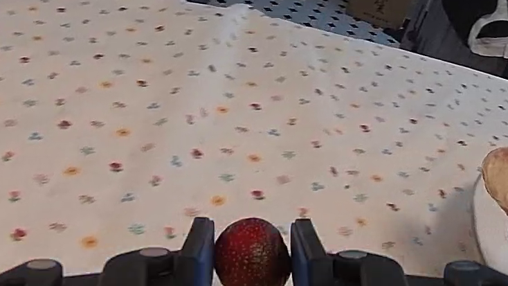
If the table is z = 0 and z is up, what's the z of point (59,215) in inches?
0.0
